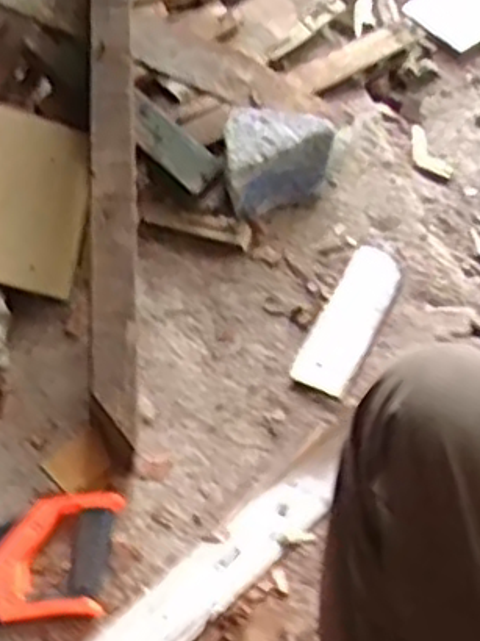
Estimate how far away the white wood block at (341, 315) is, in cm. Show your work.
Endpoints: (388, 252), (311, 390)
Actual size ~ 17.7 cm
Apparent size = sqrt((388 - 311)**2 + (390 - 252)**2) = 158 px
Focal length ~ 900 px
Depth = focal length * actual size / apparent size = 900 * 17.7 / 158 = 100.8 cm
